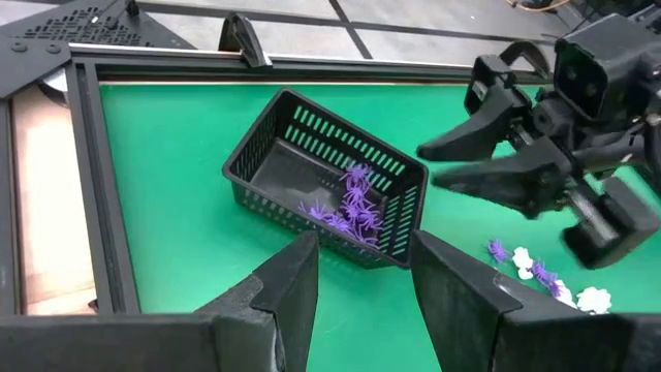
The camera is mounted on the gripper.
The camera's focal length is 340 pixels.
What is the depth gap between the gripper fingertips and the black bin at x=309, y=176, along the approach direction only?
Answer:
204 mm or so.
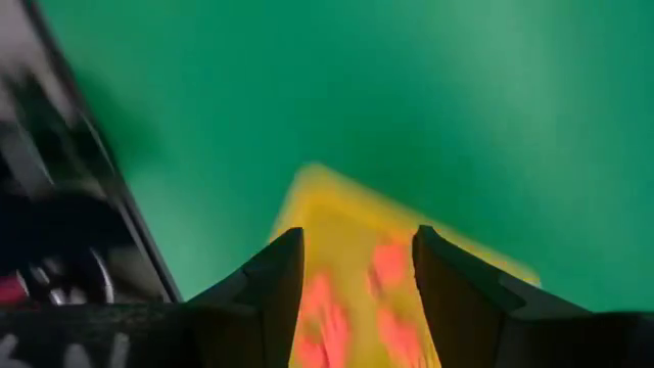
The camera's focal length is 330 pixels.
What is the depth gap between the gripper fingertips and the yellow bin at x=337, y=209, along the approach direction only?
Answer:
85 mm or so.
